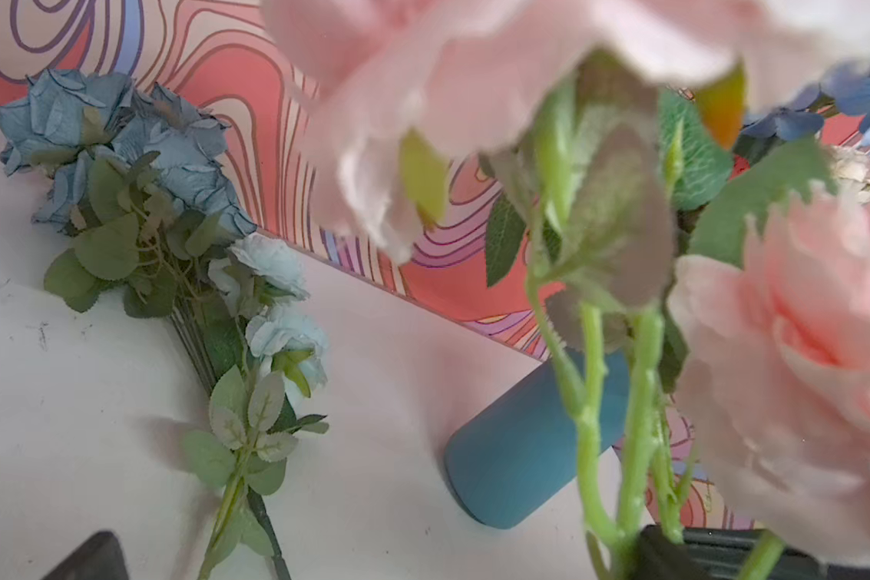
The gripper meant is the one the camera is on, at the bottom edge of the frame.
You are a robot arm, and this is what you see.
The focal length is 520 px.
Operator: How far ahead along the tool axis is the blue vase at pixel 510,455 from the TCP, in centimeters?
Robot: 27.9 cm
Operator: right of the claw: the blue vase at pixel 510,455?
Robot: Yes
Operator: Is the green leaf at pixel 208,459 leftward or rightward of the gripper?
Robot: Left
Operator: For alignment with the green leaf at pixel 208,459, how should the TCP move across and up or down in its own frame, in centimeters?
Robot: 9.7 cm left / 14.6 cm down
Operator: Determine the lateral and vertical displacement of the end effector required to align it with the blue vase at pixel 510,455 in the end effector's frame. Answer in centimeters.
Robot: 12.6 cm right / 25.8 cm down
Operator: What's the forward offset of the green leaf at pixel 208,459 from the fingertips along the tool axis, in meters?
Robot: 0.169 m
